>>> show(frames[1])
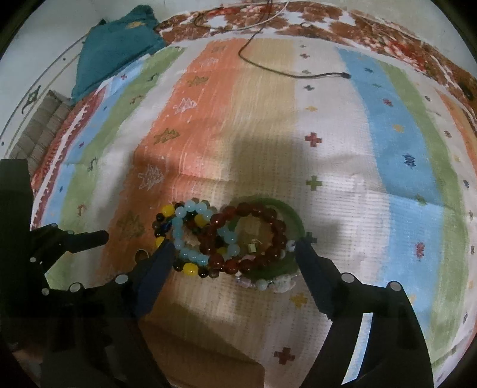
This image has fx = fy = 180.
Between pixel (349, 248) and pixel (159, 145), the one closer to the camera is pixel (349, 248).
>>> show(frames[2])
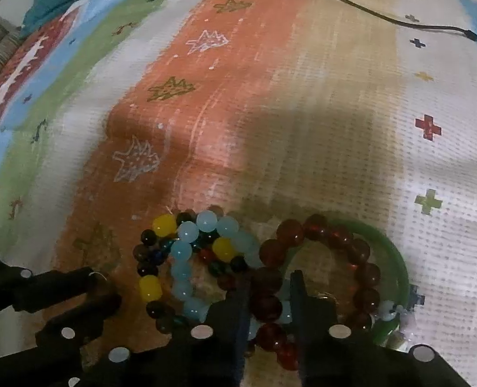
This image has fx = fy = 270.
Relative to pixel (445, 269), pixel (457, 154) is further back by 2.2 cm.
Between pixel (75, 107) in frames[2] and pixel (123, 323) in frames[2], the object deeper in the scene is pixel (75, 107) in frames[2].
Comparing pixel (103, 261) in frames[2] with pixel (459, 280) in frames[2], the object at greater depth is pixel (103, 261) in frames[2].
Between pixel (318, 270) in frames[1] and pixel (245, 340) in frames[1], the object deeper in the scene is pixel (245, 340) in frames[1].
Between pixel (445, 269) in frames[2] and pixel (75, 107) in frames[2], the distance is 31.5 cm.
